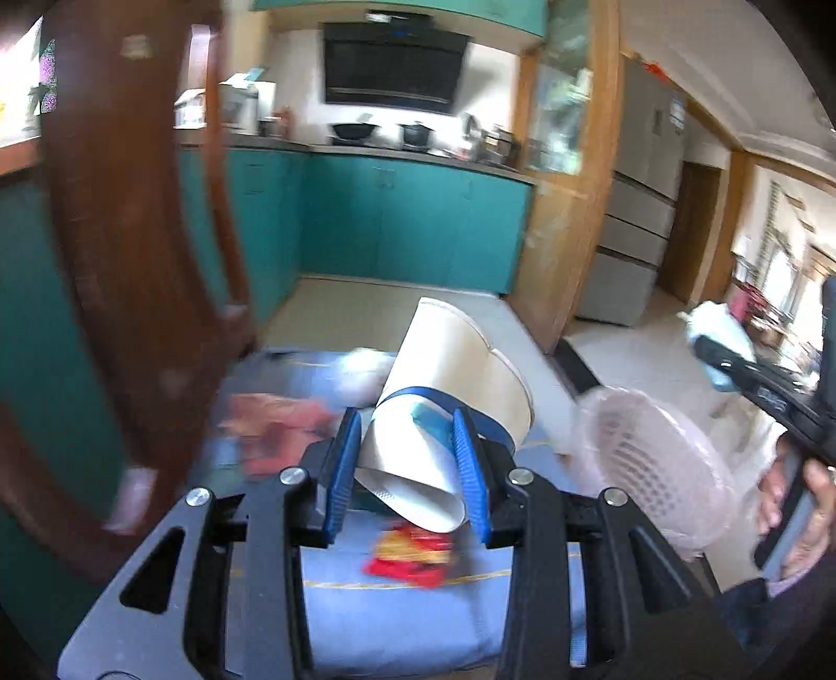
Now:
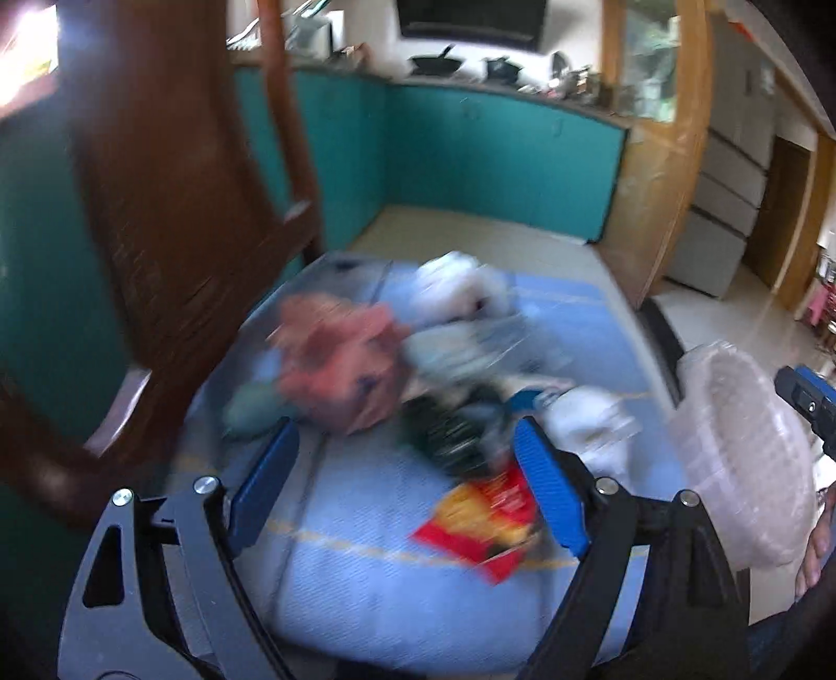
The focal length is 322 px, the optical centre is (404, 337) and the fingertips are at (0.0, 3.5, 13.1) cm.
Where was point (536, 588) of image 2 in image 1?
[464, 594]
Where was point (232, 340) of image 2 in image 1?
[201, 433]
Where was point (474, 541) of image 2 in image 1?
[407, 564]
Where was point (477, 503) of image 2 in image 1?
[407, 535]
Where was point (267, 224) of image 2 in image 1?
[210, 318]
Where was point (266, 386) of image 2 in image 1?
[235, 470]
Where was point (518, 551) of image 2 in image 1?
[443, 569]
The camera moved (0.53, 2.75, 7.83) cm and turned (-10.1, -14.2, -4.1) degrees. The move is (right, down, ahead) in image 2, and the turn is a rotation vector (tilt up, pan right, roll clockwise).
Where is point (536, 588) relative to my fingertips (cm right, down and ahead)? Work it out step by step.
Same point in image 1: (464, 594)
Lens distortion: too large to triangulate
Depth by eye ≈ 15.1 cm
Right of the camera ≈ 8.8 cm
Down from the camera ≈ 16.7 cm
Offset = (right, down, depth) - fingertips = (8.8, 16.7, 15.1) - (0.0, 3.5, 13.1) = (8.8, 13.2, 2.0) cm
Between the fingers? no
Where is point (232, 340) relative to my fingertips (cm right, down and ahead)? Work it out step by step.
Same point in image 1: (201, 433)
Lens distortion: too large to triangulate
Depth by eye ≈ 23.2 cm
Right of the camera ≈ -13.8 cm
Down from the camera ≈ 0.3 cm
Offset = (right, down, depth) - fingertips = (-13.8, 0.3, 23.2) - (0.0, 3.5, 13.1) = (-13.8, -3.2, 10.1) cm
Between the fingers? no
